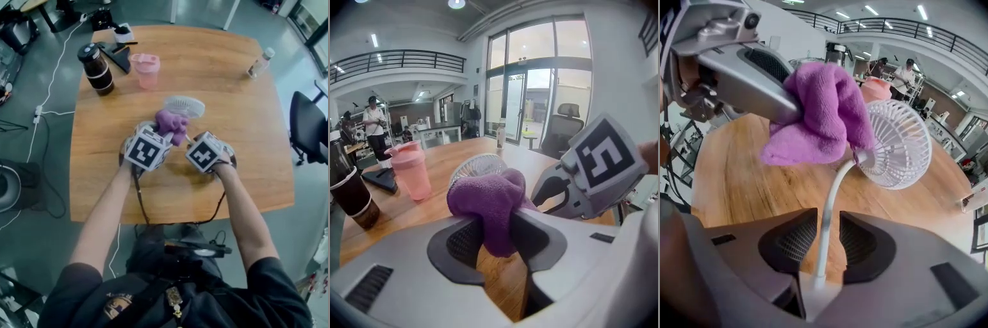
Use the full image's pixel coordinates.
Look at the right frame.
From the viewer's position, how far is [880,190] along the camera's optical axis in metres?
0.176

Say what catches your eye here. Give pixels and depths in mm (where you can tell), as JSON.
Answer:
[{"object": "cage", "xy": [896, 144]}, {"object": "cloth", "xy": [820, 109], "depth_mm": 59}]

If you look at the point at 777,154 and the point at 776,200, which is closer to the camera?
the point at 777,154

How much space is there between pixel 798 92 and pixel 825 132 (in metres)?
0.040

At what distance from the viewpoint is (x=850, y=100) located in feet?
0.195

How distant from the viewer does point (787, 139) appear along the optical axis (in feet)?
0.229

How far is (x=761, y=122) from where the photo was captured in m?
0.300

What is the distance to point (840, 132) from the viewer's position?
0.064m

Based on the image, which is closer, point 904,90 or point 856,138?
point 856,138

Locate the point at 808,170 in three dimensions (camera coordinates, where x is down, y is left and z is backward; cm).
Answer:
(1.4, 3.1, -19.6)

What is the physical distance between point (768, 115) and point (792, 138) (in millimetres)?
30

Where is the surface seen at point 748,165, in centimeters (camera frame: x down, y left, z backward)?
(0.4, 17.4, -19.4)

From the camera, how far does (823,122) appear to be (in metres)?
0.062

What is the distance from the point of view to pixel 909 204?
156mm

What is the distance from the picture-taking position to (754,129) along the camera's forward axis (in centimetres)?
27.3
